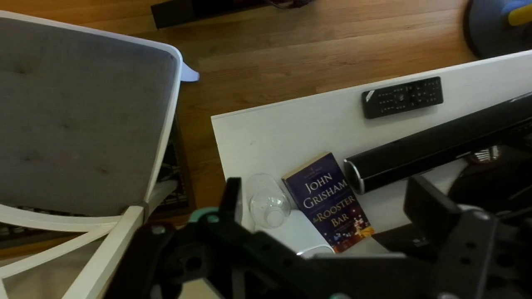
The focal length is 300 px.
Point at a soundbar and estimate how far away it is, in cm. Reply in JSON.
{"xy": [436, 145], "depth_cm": 56.7}
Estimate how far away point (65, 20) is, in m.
1.11
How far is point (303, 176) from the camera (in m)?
0.59
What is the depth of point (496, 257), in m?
0.11
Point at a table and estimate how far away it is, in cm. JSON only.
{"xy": [286, 133], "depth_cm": 60.4}
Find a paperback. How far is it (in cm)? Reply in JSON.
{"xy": [328, 203], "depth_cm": 59.5}
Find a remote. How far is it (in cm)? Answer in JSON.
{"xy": [402, 98], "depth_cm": 59.5}
